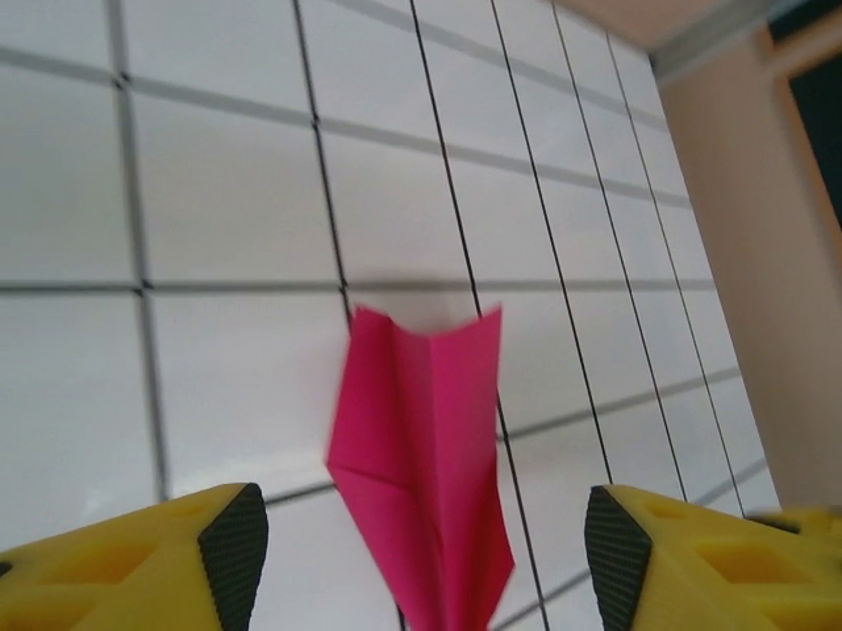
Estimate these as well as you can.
**Question:** How far apart are the jaw tips and the paper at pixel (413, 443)?
**Answer:** approx. 180 millimeters

